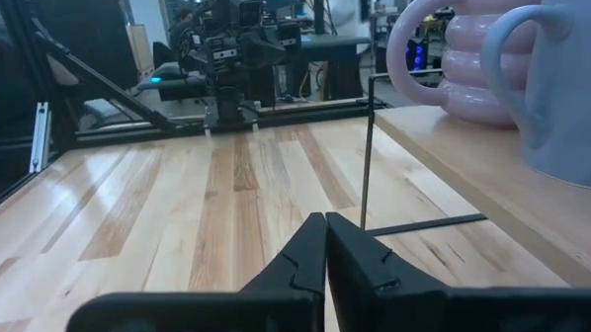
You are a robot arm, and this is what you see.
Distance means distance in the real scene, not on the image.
The straight-line distance between point x=169, y=104 and point x=33, y=248 is 74 centimeters.
Along the camera's viewing axis, point x=82, y=88 is 68 centimeters out.
Point x=82, y=88 and point x=391, y=171 are 66 centimeters apart.
The depth of point x=391, y=171 is 51 centimeters.
As far as I can tell, point x=113, y=216 is 44 centimeters from the camera.
Along the camera's viewing axis, point x=156, y=178 is 54 centimeters out.
